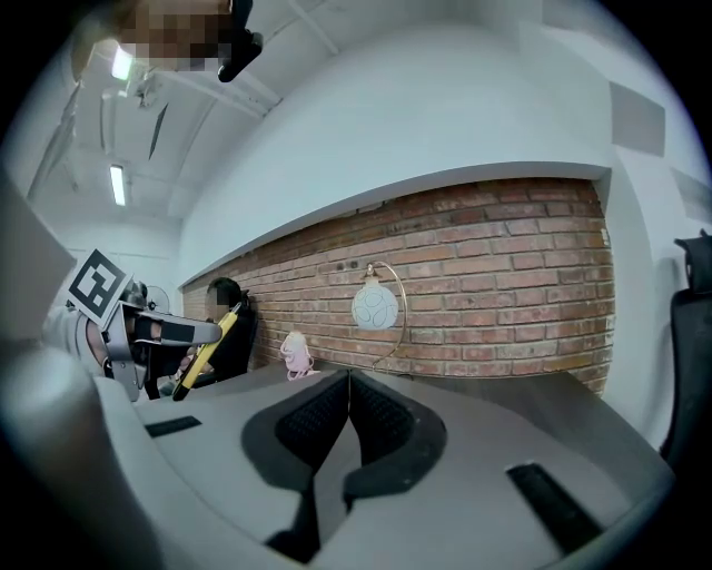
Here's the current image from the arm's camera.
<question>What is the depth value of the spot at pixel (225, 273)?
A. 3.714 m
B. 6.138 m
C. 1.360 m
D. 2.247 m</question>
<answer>C</answer>
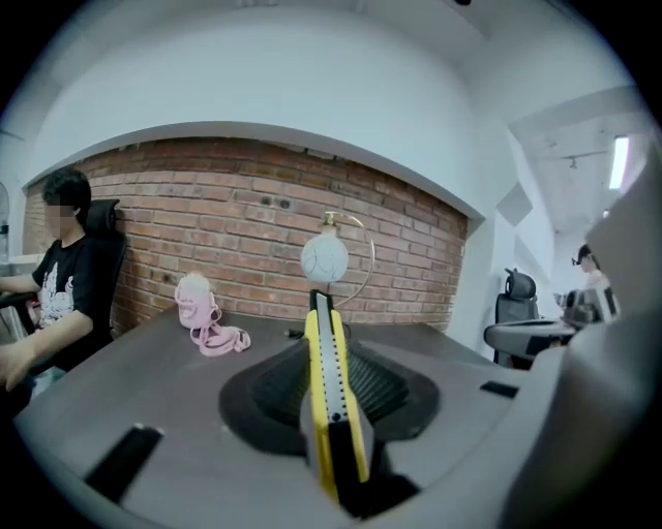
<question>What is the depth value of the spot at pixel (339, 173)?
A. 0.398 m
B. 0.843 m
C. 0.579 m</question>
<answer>C</answer>
